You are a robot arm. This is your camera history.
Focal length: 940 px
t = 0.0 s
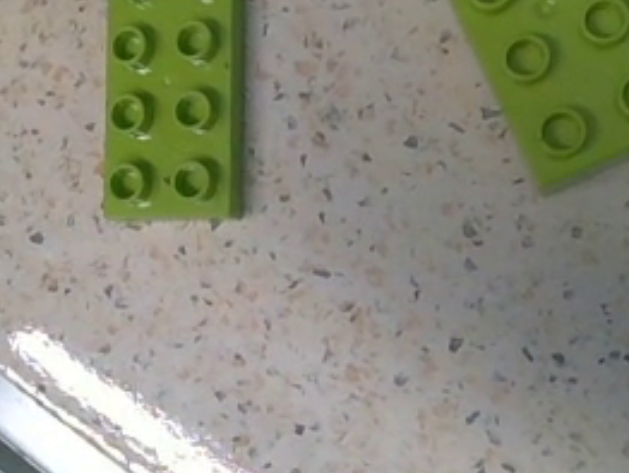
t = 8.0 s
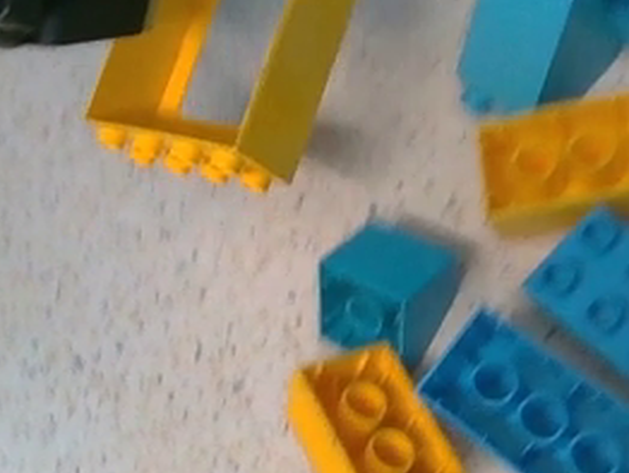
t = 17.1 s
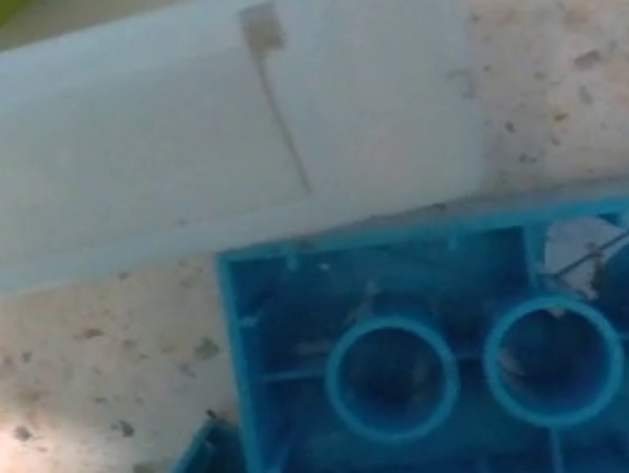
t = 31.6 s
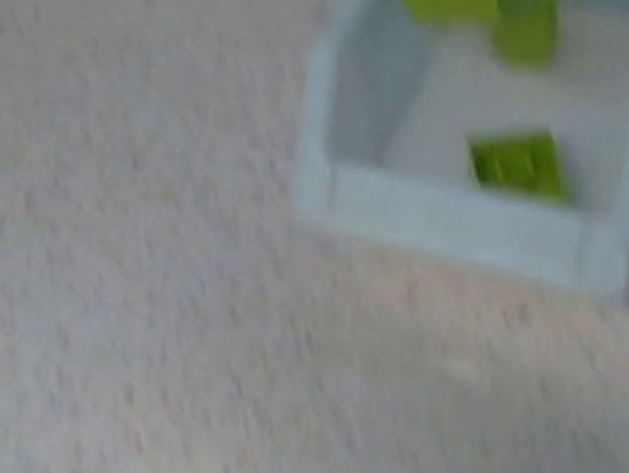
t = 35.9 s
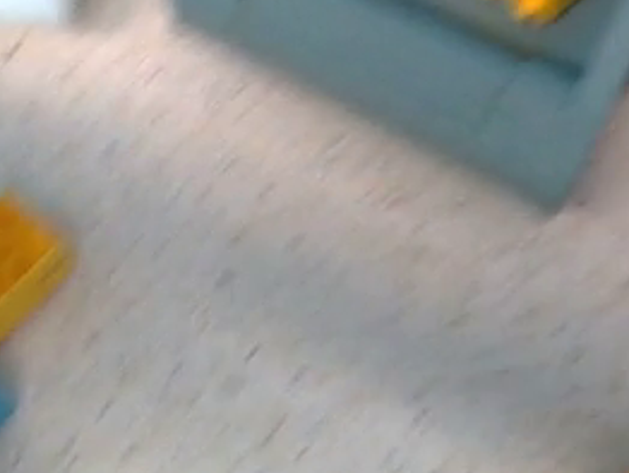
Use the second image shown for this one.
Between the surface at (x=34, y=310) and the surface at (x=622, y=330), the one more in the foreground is the surface at (x=622, y=330).
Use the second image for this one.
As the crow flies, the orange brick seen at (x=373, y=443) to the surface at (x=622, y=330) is 0.07 m.
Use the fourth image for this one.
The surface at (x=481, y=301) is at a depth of 0.35 m.
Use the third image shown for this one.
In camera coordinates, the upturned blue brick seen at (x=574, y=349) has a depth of 0.10 m.
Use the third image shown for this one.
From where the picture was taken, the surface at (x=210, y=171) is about 0.08 m away.
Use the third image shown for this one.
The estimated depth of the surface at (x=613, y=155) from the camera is 0.11 m.
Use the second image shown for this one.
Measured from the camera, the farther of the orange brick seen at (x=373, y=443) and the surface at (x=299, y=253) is the surface at (x=299, y=253).
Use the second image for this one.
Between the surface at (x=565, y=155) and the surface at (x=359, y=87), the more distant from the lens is the surface at (x=359, y=87).
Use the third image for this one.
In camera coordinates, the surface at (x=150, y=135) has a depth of 0.08 m.
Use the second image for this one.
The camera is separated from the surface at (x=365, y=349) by 0.28 m.
